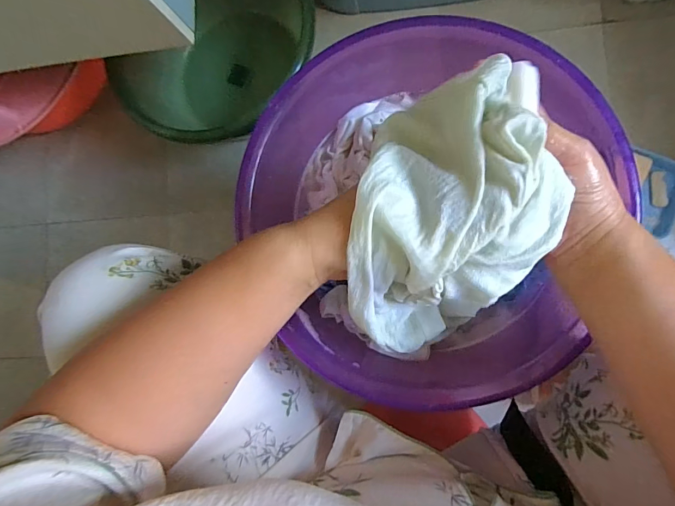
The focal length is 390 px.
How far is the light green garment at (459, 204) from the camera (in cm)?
27.7
